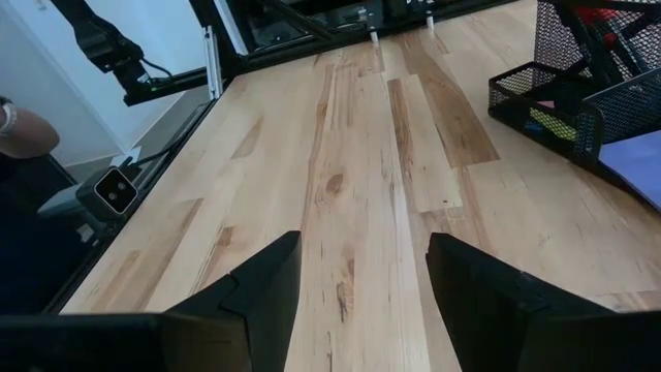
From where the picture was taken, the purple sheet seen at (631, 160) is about 24cm away.
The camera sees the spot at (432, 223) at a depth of 26cm.
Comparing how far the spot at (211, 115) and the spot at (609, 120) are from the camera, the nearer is the spot at (609, 120).
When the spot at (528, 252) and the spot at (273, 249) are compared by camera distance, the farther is the spot at (528, 252).
